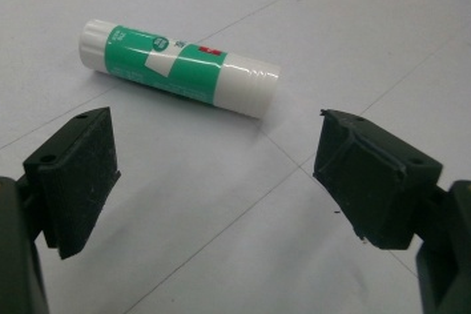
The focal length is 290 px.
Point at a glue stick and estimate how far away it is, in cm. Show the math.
Position in the image: (214, 77)
Edge pixels: (80, 40), (271, 93)
Apparent span = √((271 - 80)² + (93 - 40)²) = 198 px
Physical span ≈ 9.5 cm
Distance = focal length · physical span / apparent span = 290 · 9.5 / 198 = 13.9 cm
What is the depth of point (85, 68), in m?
0.159
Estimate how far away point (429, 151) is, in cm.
13.8
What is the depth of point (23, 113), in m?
0.143
